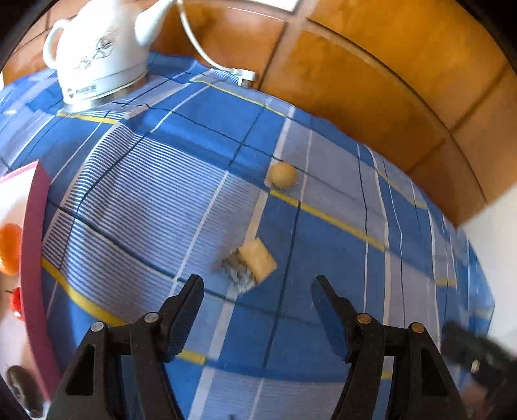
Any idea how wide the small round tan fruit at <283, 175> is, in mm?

27 mm

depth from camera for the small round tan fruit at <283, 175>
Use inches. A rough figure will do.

7 in

